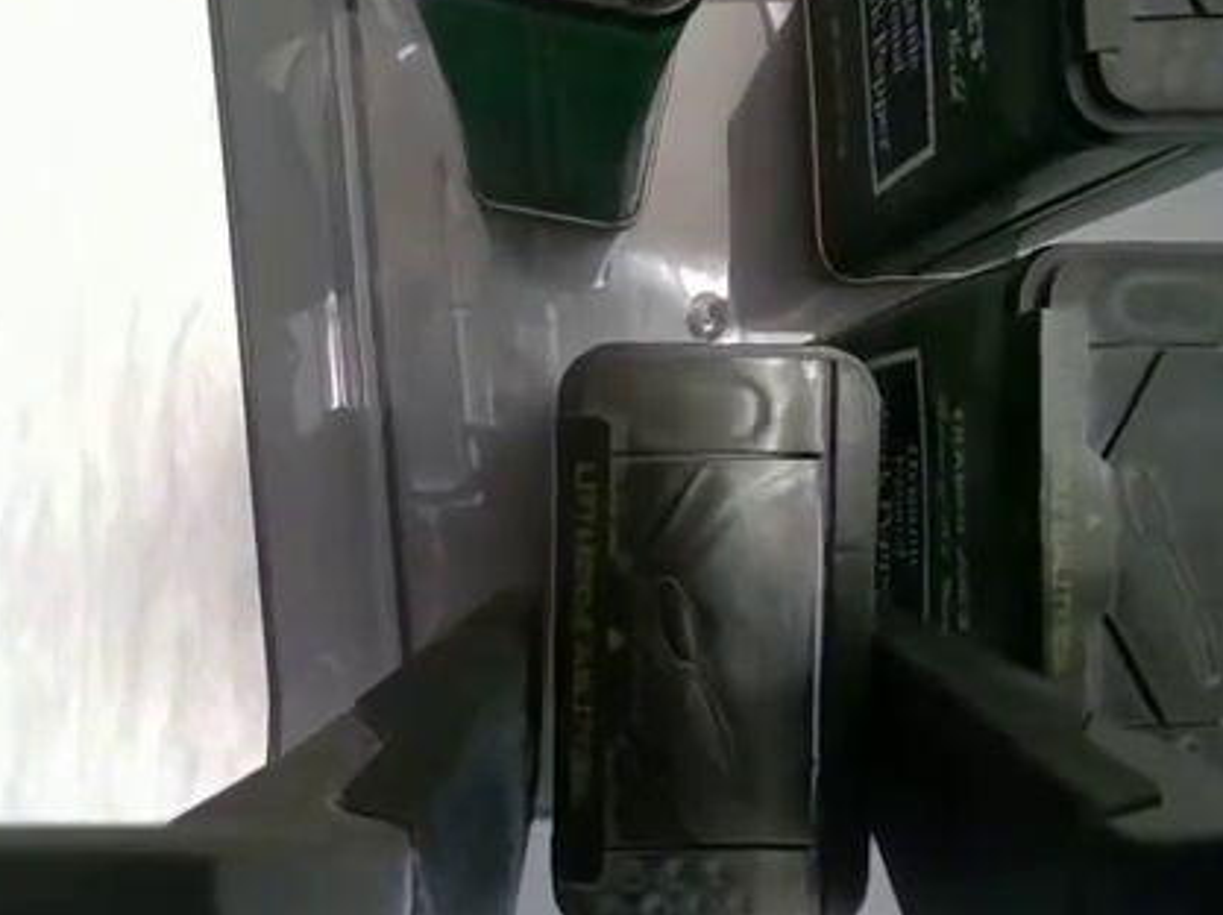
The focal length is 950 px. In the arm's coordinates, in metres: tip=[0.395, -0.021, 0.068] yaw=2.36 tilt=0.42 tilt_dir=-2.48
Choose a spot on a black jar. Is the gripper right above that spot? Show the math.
Black jar: pixel (699, 637)
Going straight down, the gripper lands at: (691, 627)
Offset right in the picture ≈ -0.001 m
Offset up in the picture ≈ 0.000 m
Picture right, in the arm's axes = (cos(yaw), sin(yaw)) = (cos(2.36), sin(2.36)) = (-0.710, 0.704)
Picture up, in the arm's axes = (-sin(yaw), cos(yaw)) = (-0.704, -0.710)
Move = offset right * picture right + offset up * picture up = -0.001 * (-0.710, 0.704) + 0.000 * (-0.704, -0.710) = (0.001, -0.001) m
Goal = tip + move = (0.395, -0.021) + (0.001, -0.001) = (0.396, -0.022) m
Distance to move = sqrt(0.001^2 + (-0.001)^2) = 0.001 m
Lined up (within 0.02 m)? 0.001 < 0.02, so yes
